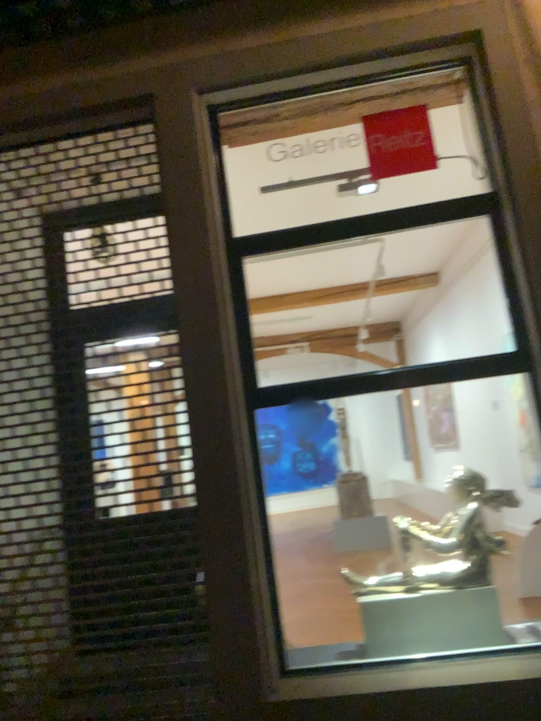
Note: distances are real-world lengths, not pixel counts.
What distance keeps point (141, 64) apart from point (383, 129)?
139cm

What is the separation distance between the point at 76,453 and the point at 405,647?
1940 mm

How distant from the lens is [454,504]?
3045 millimetres

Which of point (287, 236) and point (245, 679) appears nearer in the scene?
point (245, 679)

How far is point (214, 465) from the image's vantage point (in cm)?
295

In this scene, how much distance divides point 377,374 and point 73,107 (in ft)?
7.32

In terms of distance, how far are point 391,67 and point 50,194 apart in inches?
79.8

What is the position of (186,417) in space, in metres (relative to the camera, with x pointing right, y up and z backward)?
(-0.42, -0.32, -3.05)

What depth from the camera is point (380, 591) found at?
3133 millimetres

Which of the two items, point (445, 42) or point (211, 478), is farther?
point (445, 42)

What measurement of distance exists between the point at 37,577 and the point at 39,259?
1752 mm

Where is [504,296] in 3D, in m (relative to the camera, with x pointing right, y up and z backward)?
(1.20, 0.29, -3.08)

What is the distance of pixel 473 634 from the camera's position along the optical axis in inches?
119

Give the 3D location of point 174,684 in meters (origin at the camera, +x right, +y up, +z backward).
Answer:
(-0.47, -1.65, -3.00)

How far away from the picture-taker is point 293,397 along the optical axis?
10.3 feet

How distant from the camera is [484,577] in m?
3.21

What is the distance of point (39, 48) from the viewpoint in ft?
11.3

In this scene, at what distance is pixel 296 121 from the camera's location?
374 cm

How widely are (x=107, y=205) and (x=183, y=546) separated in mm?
1891

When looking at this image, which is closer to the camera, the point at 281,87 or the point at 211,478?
the point at 211,478

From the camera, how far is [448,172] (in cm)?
325
